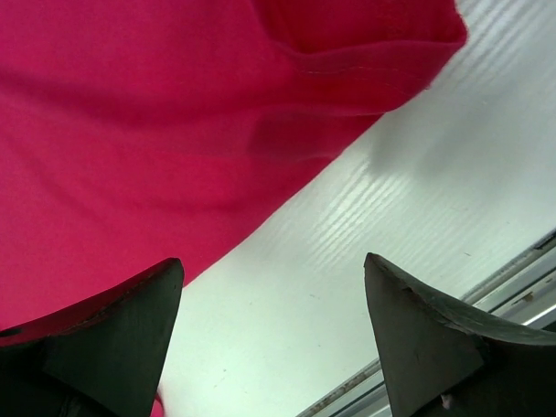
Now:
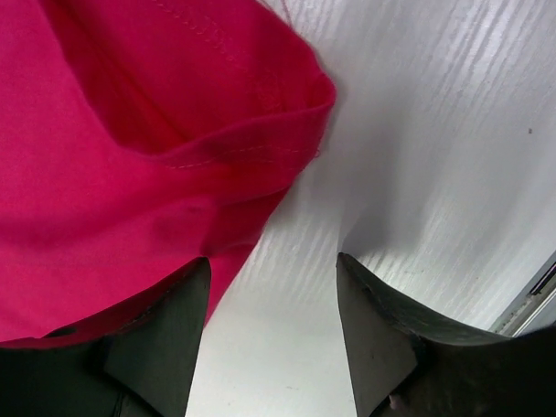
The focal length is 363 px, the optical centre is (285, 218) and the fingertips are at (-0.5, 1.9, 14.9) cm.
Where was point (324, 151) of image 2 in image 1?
[430, 85]
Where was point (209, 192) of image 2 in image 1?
[323, 102]
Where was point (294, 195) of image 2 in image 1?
[387, 119]
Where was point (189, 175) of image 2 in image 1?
[311, 81]
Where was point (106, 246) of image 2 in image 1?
[201, 135]
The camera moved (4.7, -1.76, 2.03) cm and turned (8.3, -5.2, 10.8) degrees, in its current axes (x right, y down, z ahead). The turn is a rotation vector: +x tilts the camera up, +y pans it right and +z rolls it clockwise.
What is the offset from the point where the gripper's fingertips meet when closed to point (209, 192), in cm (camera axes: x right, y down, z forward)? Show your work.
Match in image 1: (323, 102)
Lens distortion: small
Without the rotation = (323, 102) rotated by (-8.3, 5.2, -10.8) degrees = (337, 149)
Parallax in x = 337 - 209 = 128 px
Pixels from centre = 337 - 285 = 52 px
Depth = (focal length * move right - pixels from centre * move ahead) / parallax = (363 * 4.7 - 52 * 2.03) / 128 = (1706.1 - 105.56) / 128 = 1600.54 / 128 = 12.5 cm
Right of the camera = (x - centre x) * depth / focal length = (209 - 285) * 12.5 / 363 = -2.6 cm
Down from the camera = (y - centre y) * depth / focal length = (192 - 218) * 12.5 / 363 = -0.9 cm
From the fingertips = (right, down, depth) - fingertips = (-2.6, -0.9, 12.5) - (-0.5, 1.9, 14.9) = (-2.1, -2.8, -2.4) cm
Between the fingers? no
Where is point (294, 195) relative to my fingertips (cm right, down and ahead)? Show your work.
Match in image 1: (387, 119)
Lens distortion: small
Without the rotation = (387, 119) rotated by (-8.3, 5.2, -10.8) degrees = (404, 151)
Parallax in x = 404 - 294 = 110 px
Pixels from centre = 404 - 285 = 119 px
Depth = (focal length * move right - pixels from centre * move ahead) / parallax = (363 * 4.7 - 119 * 2.03) / 110 = (1706.1 - 241.57) / 110 = 1464.53 / 110 = 13.3 cm
Right of the camera = (x - centre x) * depth / focal length = (294 - 285) * 13.3 / 363 = 0.3 cm
Down from the camera = (y - centre y) * depth / focal length = (195 - 218) * 13.3 / 363 = -0.8 cm
From the fingertips = (right, down, depth) - fingertips = (0.3, -0.8, 13.3) - (-0.5, 1.9, 14.9) = (0.8, -2.7, -1.6) cm
Between the fingers? no
